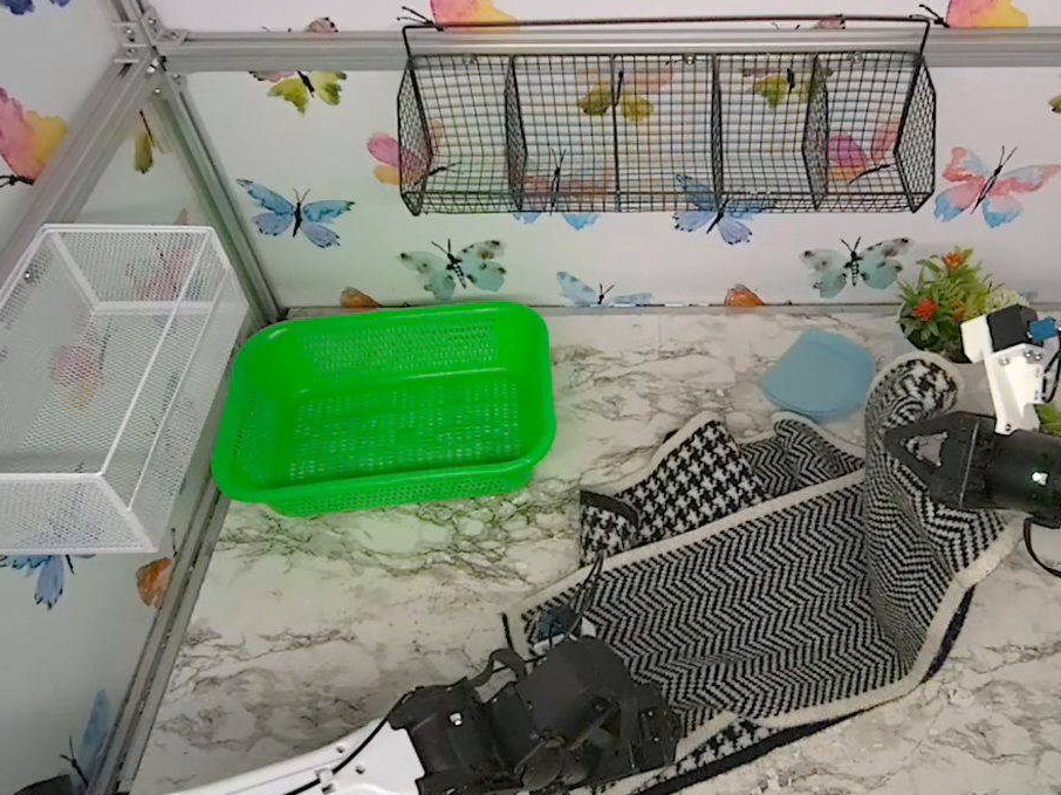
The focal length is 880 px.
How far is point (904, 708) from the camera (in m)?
0.884
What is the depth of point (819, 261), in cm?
122.7
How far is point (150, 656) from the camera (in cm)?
97.1
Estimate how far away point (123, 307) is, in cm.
80.8
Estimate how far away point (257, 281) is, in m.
1.198
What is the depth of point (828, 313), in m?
1.245
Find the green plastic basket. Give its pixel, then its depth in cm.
(333, 411), 112.3 cm
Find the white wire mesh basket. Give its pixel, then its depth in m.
(89, 371), 0.779 m
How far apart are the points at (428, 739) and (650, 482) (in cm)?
50.0
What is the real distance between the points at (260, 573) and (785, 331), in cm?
72.1
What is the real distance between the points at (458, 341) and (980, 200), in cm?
71.5
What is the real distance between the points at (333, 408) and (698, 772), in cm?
63.2
